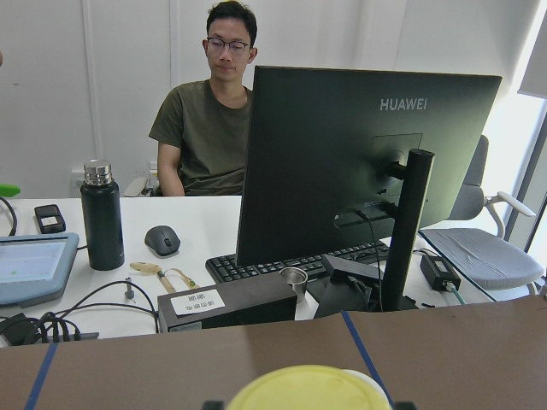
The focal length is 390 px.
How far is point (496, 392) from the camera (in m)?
0.491
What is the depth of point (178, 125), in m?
1.475
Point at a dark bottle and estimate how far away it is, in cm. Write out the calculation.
Position in the image: (99, 190)
Edge pixels: (96, 160), (107, 269)
Apparent size = sqrt((107 - 96)**2 + (269 - 160)**2) = 110 px
True size ~ 22.9 cm
Distance from the camera = focal length * true size / apparent size = 390 * 22.9 / 110 = 81.2 cm
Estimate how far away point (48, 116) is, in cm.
212.2
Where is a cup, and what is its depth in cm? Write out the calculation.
Position in the image: (295, 277)
Edge pixels: (289, 267), (304, 293)
Apparent size = sqrt((304 - 289)**2 + (293 - 267)**2) = 30 px
True size ~ 5.8 cm
Distance from the camera = focal length * true size / apparent size = 390 * 5.8 / 30 = 75.4 cm
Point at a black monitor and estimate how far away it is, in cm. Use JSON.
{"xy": [329, 128], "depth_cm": 58.8}
